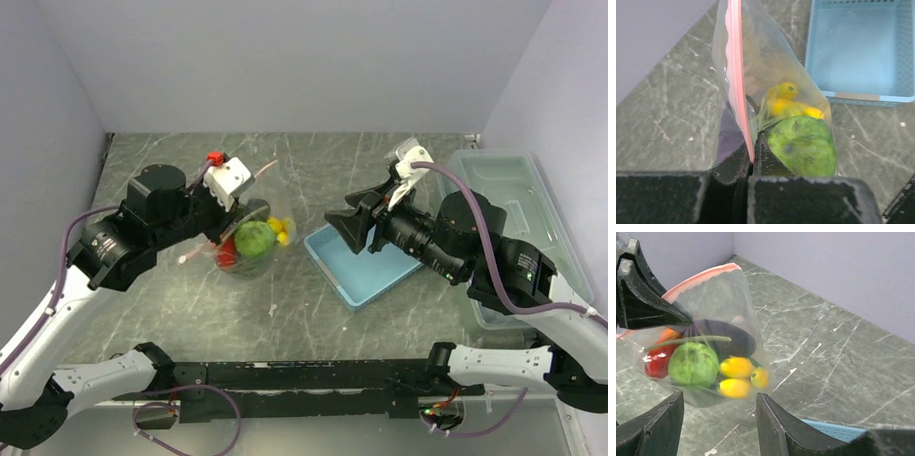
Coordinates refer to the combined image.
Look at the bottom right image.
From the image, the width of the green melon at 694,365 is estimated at 7.2 centimeters.
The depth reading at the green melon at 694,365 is 33.8 centimeters.
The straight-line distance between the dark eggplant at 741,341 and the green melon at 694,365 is 7.8 centimeters.
